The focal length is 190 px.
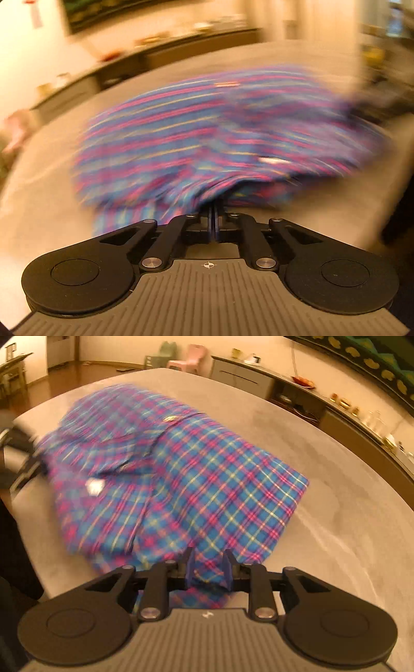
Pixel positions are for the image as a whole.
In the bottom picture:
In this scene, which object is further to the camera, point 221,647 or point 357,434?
point 357,434

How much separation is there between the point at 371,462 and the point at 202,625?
1.710 meters

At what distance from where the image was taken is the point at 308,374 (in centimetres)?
126.1

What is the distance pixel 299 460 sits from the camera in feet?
1.053

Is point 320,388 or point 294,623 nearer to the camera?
point 294,623

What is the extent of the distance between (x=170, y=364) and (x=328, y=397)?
1713 millimetres

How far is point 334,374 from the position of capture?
1.104 metres

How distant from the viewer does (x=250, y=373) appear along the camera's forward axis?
1314 mm

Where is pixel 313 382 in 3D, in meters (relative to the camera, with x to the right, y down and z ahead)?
(0.913, -1.170, 1.226)

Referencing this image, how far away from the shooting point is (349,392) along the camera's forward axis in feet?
3.687

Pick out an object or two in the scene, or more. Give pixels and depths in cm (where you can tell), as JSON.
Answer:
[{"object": "long low sideboard", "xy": [323, 403]}, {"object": "grey table", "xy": [336, 496]}, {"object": "white label", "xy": [94, 487]}, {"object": "pink plastic chair", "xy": [191, 358], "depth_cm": 171.8}]

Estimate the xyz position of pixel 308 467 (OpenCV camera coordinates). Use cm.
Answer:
(17.6, -8.6, 30.9)

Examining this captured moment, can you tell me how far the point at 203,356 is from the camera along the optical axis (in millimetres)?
1699

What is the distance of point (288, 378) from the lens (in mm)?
1357

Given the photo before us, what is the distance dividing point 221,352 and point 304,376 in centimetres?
93.9

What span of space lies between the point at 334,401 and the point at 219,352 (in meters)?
1.304

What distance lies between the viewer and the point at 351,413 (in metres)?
1.174
